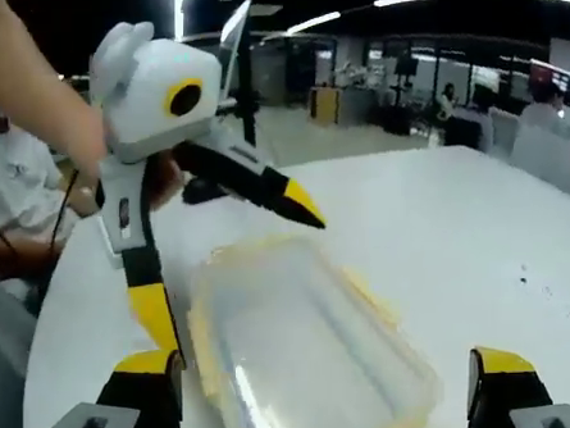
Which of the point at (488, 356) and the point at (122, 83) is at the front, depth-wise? The point at (488, 356)
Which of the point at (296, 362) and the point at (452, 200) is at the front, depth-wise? The point at (296, 362)
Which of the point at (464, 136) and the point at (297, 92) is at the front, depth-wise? The point at (464, 136)
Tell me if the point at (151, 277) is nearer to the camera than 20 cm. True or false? True
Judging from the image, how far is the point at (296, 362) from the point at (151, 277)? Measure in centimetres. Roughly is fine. 14 cm
